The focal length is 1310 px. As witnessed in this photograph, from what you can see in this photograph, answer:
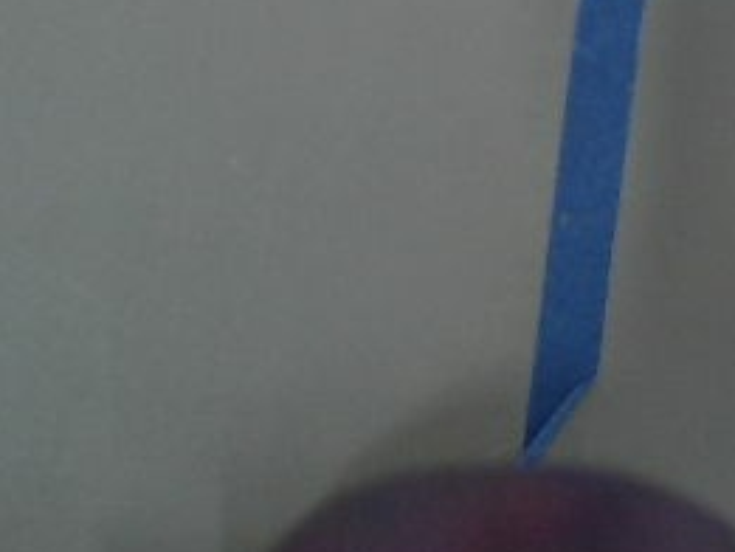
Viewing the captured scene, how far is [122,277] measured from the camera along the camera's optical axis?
184 mm

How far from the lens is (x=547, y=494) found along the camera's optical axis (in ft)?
0.584

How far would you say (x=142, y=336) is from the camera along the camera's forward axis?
0.185 meters

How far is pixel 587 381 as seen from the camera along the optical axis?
7.59 inches

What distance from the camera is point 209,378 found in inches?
7.32

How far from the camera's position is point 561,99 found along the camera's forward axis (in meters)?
0.190

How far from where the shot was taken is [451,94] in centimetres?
18.8

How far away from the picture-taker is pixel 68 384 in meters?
0.184

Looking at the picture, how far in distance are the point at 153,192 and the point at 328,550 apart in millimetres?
55

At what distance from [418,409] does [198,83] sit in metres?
0.056

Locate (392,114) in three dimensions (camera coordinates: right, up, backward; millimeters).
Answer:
(4, 23, -187)

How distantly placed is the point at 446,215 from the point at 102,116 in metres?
0.050

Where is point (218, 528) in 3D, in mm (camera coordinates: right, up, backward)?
(-21, -36, -187)

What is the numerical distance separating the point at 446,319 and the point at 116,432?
5.0 centimetres

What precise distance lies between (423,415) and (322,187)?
3.6cm

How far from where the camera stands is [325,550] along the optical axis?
17.6 centimetres

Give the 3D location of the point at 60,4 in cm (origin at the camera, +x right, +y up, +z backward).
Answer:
(-4.2, 3.7, -18.1)

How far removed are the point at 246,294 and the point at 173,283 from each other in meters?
0.010
